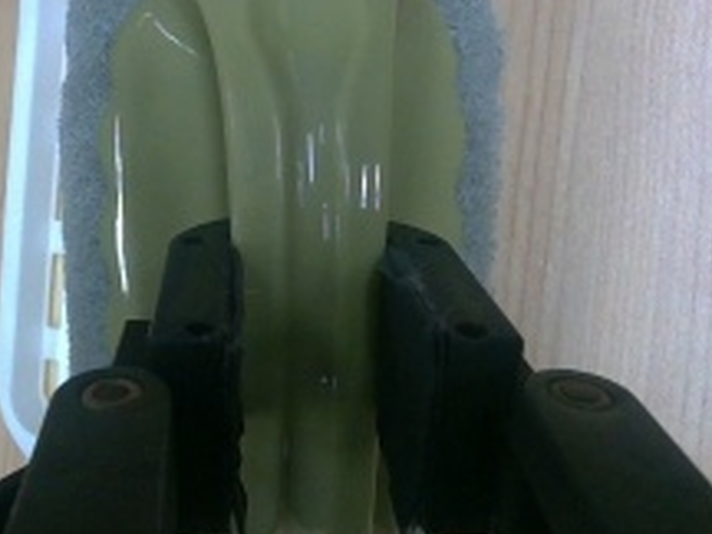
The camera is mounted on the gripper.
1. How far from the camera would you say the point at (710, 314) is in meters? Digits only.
0.18
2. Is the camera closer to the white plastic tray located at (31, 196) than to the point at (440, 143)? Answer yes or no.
no
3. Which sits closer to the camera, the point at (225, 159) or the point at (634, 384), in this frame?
point at (225, 159)
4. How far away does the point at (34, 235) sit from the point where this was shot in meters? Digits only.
0.20
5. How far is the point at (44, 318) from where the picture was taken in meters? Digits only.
0.20
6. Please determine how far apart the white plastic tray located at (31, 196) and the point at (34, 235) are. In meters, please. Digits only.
0.01
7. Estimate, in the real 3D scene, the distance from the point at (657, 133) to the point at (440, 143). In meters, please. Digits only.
0.09
